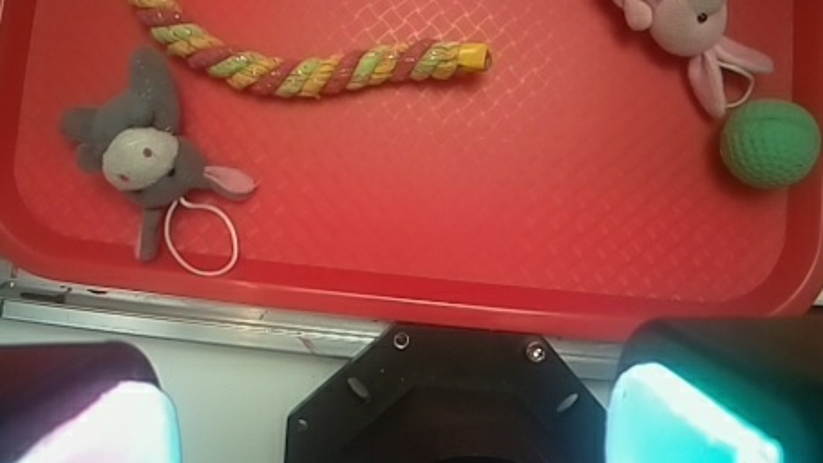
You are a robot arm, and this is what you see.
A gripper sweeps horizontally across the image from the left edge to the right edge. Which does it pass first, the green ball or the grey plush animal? the grey plush animal
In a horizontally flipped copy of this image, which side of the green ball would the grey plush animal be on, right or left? right
